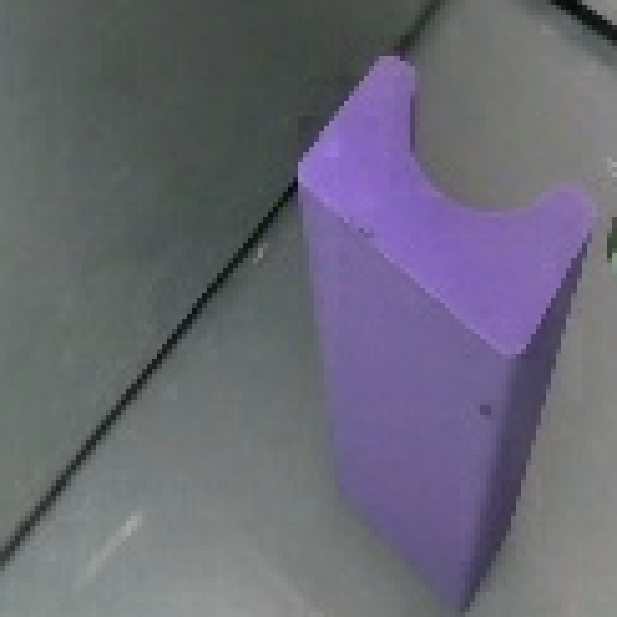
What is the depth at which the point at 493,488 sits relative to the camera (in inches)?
8.08

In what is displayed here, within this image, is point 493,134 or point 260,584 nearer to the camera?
point 260,584

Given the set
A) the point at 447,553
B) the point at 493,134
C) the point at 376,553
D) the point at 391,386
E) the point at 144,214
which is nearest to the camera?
the point at 391,386

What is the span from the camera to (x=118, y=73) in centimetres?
30.9

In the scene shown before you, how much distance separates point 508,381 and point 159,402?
19.2 cm

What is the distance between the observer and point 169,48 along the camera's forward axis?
0.32 meters

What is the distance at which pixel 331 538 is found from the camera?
29.9cm

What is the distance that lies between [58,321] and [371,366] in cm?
14.5

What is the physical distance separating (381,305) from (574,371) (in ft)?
0.52

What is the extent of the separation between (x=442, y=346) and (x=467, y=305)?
0.01 m

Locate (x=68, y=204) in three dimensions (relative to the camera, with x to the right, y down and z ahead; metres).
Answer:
(-0.088, -0.029, 0.304)

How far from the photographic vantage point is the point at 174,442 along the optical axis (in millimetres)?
319

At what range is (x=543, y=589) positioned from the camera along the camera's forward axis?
0.28m

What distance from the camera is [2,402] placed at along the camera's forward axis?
0.30 m

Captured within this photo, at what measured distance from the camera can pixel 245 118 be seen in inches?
13.31

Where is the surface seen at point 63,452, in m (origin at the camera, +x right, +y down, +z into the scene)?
(-0.089, 0.039, 0.309)

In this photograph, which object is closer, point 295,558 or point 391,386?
point 391,386

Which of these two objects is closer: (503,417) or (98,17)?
(503,417)

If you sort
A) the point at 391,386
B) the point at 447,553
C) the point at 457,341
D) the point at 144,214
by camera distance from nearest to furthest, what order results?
the point at 457,341, the point at 391,386, the point at 447,553, the point at 144,214

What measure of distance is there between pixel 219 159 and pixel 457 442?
0.560 ft

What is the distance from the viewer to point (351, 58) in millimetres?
363

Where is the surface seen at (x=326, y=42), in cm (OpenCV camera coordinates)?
(0.8, -9.0, 35.5)

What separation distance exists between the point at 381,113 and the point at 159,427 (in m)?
0.17
